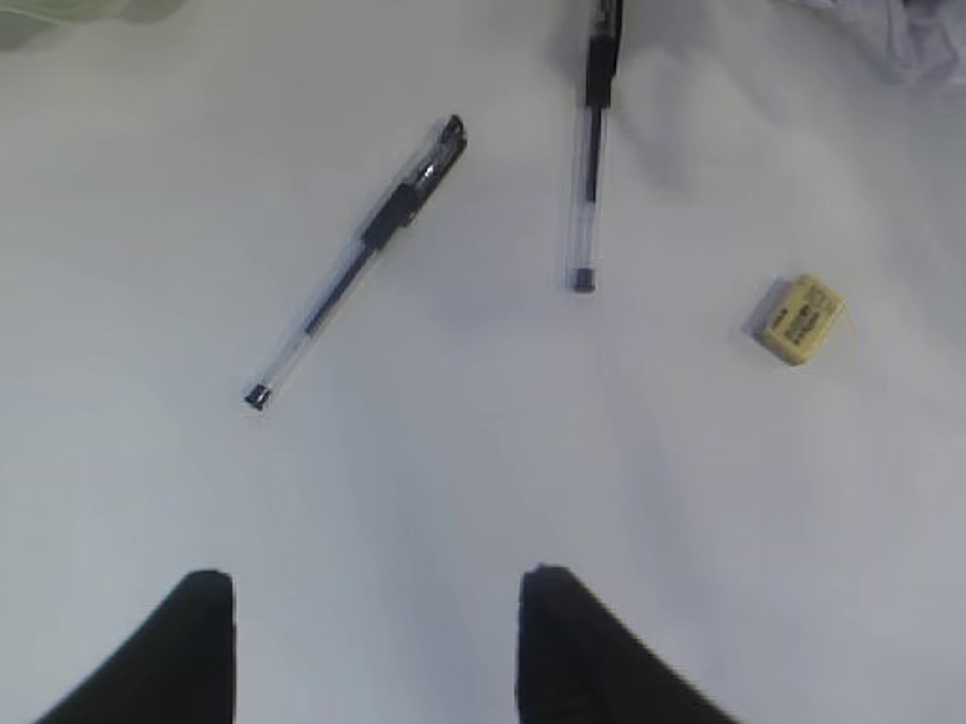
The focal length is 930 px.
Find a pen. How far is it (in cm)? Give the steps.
Position in the image: (401, 208)
Edge pixels: (250, 403), (464, 126)
Size in pixels = sqrt((464 - 250)^2 + (403 - 126)^2) = 350 px
Real size ≈ 14.8 cm
Distance from the camera = focal length * real size / size in pixels = 930 * 14.8 / 350 = 39.3 cm
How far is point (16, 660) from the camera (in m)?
0.35
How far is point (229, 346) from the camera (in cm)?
37.6
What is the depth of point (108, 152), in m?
0.39
